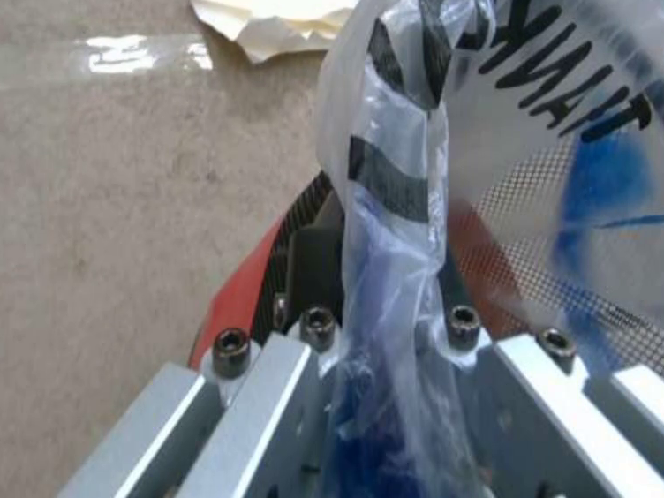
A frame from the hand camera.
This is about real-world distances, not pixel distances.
* **the spot at pixel x=188, y=213 distance from the spot at pixel x=476, y=232:** 319 mm
* **the spot at pixel x=190, y=120 z-depth:** 481 mm
* **lens-to-spot at pixel x=292, y=105 distance:** 546 mm
* **depth to the spot at pixel x=42, y=400:** 349 mm
* **depth at the spot at pixel x=16, y=177:** 390 mm
* **estimated depth of the spot at pixel x=435, y=342:** 94 mm
* **the spot at pixel x=476, y=232/the spot at pixel x=188, y=213 farther from lens:** the spot at pixel x=188, y=213
